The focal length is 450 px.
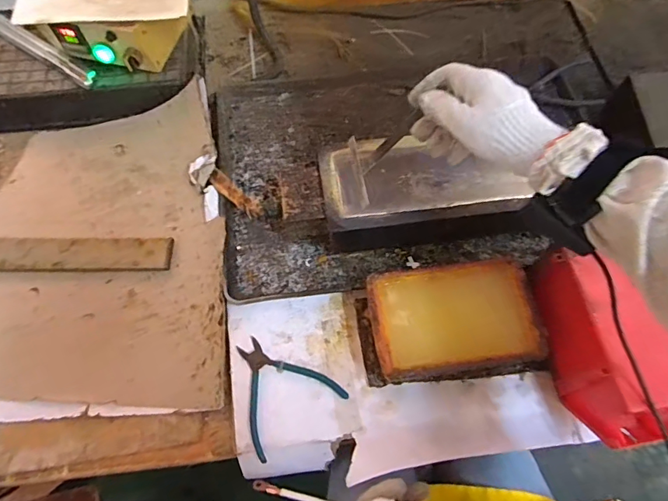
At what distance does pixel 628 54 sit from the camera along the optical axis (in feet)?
2.800

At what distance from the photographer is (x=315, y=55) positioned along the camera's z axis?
846 millimetres

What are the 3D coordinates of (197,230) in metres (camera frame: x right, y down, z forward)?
(-0.208, -0.030, 0.684)

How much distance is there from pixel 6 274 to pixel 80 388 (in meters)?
0.216

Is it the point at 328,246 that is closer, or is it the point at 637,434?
the point at 637,434

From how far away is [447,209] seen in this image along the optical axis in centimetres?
57.7

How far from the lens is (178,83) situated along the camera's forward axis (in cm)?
76.7

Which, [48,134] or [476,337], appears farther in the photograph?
[48,134]

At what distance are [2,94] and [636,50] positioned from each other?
1.125 m

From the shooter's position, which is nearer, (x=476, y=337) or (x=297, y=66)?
(x=476, y=337)

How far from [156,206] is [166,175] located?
54 millimetres

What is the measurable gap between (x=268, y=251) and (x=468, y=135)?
0.359 metres

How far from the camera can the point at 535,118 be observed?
364mm

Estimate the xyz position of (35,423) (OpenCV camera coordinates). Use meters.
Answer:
(-0.385, 0.223, 0.576)

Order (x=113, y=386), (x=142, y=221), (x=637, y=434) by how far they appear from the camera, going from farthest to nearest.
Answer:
(x=142, y=221), (x=113, y=386), (x=637, y=434)

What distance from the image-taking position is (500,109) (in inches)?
14.48

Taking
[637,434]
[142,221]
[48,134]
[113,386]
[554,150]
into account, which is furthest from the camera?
[48,134]

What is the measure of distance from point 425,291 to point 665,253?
0.282 metres

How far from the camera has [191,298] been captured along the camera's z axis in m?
0.640

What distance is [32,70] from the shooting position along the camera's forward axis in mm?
764

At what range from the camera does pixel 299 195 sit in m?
0.611

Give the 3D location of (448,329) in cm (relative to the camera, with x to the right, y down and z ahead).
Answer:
(14.3, 9.8, 54.6)

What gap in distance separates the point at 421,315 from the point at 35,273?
0.561 m
